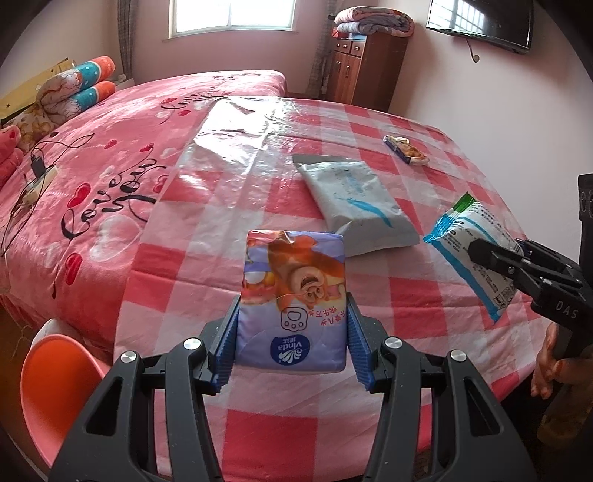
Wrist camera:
Camera-wise, the flat grey pouch @ (356, 200) or the purple tissue pack @ (293, 297), which is closer? Tell me briefly. -> The purple tissue pack, it seems.
how far apart the crumpled green-and-white wrapper @ (477, 233) and the purple tissue pack @ (293, 297)
Report lengths in cm. Tell me briefly. -> About 14.1 cm apart.
From this vantage point, how far off is the counter @ (426, 297), in cm? Tell me briefly. -> That's 17.2 cm.
